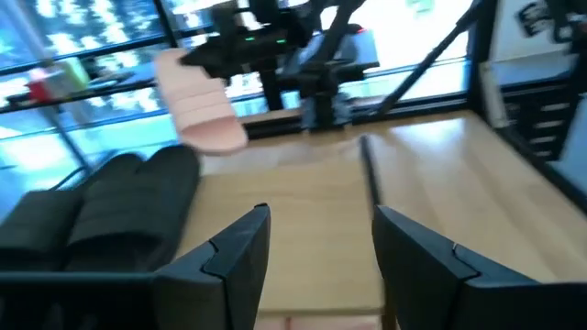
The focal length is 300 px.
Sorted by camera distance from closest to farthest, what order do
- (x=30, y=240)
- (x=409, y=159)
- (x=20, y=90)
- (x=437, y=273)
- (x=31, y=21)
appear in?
(x=437, y=273) < (x=30, y=240) < (x=409, y=159) < (x=20, y=90) < (x=31, y=21)

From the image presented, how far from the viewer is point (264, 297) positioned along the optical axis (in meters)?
0.239

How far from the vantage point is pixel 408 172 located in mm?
563

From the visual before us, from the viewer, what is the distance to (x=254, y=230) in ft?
0.267

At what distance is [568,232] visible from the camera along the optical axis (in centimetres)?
39.6

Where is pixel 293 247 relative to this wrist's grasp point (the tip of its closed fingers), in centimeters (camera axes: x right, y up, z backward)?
(-1.2, -5.3, -16.7)

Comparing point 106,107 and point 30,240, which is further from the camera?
point 106,107

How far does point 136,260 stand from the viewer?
0.869 feet

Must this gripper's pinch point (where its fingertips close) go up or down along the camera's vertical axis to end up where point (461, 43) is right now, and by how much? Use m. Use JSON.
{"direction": "up", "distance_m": 0.300}

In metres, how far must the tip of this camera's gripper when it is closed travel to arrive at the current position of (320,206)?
0.207

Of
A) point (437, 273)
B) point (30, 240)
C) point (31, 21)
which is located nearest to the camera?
point (437, 273)

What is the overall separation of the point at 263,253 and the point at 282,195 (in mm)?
249

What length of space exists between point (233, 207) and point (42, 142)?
3739 millimetres

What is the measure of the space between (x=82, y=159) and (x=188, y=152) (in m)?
2.982

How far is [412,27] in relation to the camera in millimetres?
2275

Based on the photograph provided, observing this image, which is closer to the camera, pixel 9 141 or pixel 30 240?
pixel 30 240

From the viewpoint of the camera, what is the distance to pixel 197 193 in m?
0.372

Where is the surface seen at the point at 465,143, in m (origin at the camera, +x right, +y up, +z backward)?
(0.351, 0.054, -0.612)

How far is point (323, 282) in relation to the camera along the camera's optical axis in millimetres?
239

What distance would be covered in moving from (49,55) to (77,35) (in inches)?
15.37

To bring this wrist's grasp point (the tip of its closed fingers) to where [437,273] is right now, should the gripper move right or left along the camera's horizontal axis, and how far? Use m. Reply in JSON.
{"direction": "right", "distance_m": 0.021}

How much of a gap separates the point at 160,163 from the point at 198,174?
0.052 m

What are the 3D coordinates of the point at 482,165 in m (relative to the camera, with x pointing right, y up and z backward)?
(0.343, 0.007, -0.543)

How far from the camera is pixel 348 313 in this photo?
0.217 meters

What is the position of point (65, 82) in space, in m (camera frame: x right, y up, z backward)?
(-1.524, 0.577, -1.940)

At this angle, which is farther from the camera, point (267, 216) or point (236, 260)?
point (267, 216)

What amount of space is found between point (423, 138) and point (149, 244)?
58.0 cm
